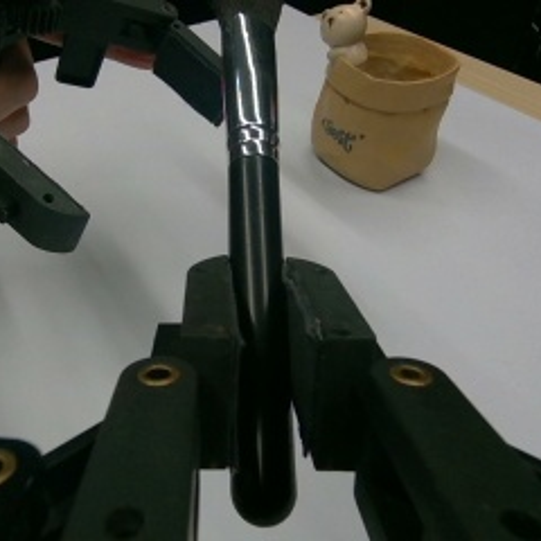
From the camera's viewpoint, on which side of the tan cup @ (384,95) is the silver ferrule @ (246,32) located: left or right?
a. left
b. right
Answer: a
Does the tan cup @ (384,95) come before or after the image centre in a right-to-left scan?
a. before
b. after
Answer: a
